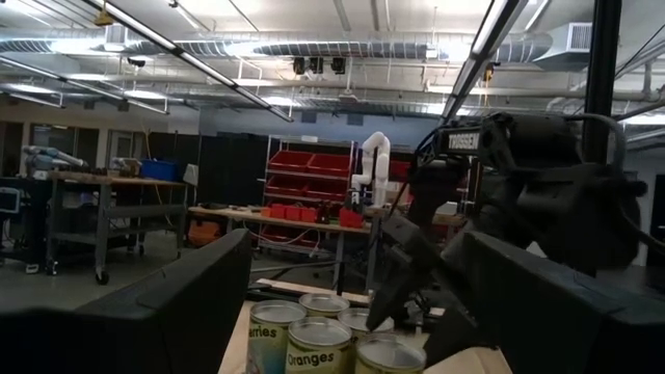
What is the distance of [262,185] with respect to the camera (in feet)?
15.917

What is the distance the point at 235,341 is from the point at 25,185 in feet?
13.350

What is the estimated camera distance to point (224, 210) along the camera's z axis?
11.678ft

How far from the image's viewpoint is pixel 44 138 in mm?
5029

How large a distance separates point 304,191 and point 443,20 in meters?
2.608

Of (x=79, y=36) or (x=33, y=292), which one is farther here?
(x=79, y=36)

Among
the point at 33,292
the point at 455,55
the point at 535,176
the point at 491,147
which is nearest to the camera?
the point at 535,176

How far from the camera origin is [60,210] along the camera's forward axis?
3407 mm

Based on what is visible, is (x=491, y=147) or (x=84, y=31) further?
(x=84, y=31)

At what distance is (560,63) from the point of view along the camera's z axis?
3307 mm

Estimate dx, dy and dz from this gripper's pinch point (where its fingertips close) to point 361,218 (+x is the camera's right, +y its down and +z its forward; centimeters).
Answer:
(23.7, 25.0, 305.8)

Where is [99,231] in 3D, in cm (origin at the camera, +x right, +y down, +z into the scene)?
(-233.1, 40.7, 329.9)

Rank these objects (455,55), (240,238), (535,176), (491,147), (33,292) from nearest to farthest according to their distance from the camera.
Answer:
(240,238) → (535,176) → (491,147) → (33,292) → (455,55)

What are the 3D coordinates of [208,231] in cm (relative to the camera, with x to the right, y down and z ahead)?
(-189.9, 61.8, 504.6)

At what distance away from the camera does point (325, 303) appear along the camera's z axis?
1.415 ft

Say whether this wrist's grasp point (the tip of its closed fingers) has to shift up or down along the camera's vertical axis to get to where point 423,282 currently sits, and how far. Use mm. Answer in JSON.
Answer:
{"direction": "down", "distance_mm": 65}

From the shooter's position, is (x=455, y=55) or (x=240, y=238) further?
(x=455, y=55)

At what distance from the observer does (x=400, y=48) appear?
3627 millimetres

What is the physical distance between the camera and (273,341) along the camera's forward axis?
36.4cm

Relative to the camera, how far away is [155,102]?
530.2cm

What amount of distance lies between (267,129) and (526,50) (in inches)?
145.19

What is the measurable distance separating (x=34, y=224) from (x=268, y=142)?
2.803 m

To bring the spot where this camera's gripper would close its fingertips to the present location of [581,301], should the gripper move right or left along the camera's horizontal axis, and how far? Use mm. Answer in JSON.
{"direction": "right", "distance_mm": 38}

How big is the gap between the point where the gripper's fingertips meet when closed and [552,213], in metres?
0.217

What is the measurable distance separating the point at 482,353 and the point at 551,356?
0.683 metres

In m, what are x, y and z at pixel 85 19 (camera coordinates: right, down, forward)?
(-2.962, -2.033, 3.958)

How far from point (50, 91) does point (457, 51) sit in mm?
5889
